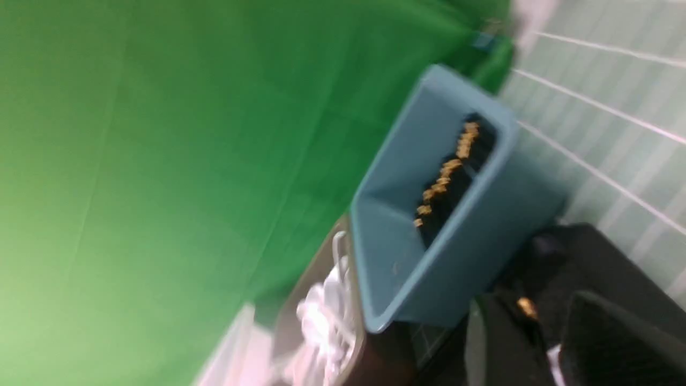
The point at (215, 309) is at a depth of 77 centimeters.
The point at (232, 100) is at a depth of 63 centimeters.
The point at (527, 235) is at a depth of 42 centimeters.
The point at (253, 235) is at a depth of 72 centimeters.
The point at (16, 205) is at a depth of 67 centimeters.
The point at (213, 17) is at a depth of 58 centimeters.
